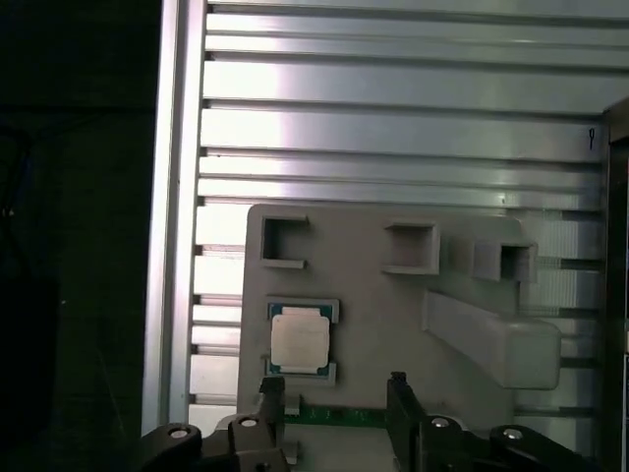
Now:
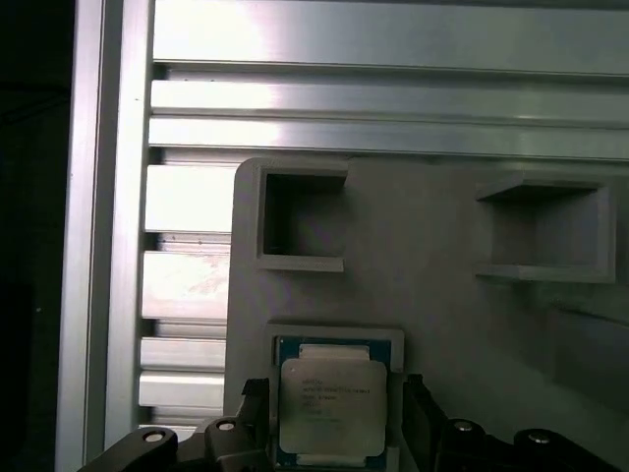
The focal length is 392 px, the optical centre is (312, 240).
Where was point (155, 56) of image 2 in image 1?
[202, 143]
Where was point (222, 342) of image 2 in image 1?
[239, 307]
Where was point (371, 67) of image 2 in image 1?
[325, 150]
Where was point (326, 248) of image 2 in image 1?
[298, 254]
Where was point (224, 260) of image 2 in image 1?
[240, 260]
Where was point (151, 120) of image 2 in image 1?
[199, 180]
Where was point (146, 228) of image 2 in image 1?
[196, 243]
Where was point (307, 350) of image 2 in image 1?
[286, 310]
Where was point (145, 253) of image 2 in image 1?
[195, 257]
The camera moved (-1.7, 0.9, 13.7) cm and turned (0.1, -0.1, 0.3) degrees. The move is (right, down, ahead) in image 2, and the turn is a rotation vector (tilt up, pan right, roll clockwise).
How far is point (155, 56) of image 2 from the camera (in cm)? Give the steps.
Same point in image 1: (202, 143)
Lens distortion: small
With the camera's turn undone = (202, 143) rotated by (-0.1, 0.1, -0.3) degrees = (202, 144)
Disparity in y = 144 - 56 = 88 px
Pixels from centre = 144 - 240 = -96 px
Depth = (focal length × move down - pixels from centre × move ahead) / disparity = (392 × 0.9 - (-96) × 13.7) / 88 = (352.8 - (-1315.2)) / 88 = 1668 / 88 = 19.0 cm
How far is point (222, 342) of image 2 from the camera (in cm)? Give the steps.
Same point in image 1: (239, 307)
Lens distortion: small
With the camera's turn undone = (239, 307) rotated by (-0.1, 0.1, -0.3) degrees = (240, 308)
Disparity in y = 308 - 342 = -34 px
Pixels from centre = 308 - 240 = 68 px
Depth = (focal length × move down - pixels from centre × move ahead) / disparity = (392 × 0.9 - 68 × 13.7) / (-34) = (352.8 - 931.6) / (-34) = -578.8 / (-34) = 17.0 cm
